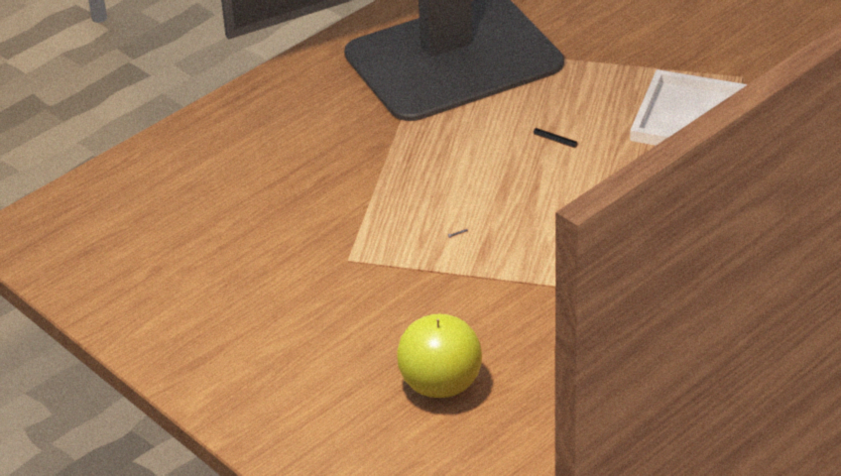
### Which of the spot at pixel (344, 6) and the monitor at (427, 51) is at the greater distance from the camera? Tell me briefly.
The spot at pixel (344, 6).

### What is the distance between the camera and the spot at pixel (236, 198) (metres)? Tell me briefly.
2.34 meters, roughly.

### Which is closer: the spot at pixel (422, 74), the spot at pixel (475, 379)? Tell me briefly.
Going with the spot at pixel (475, 379).

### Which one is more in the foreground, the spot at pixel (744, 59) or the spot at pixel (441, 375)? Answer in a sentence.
The spot at pixel (441, 375) is closer.

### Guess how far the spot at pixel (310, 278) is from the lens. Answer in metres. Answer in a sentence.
Its depth is about 2.23 meters.

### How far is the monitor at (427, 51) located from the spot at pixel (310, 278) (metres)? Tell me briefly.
roughly 0.39 meters

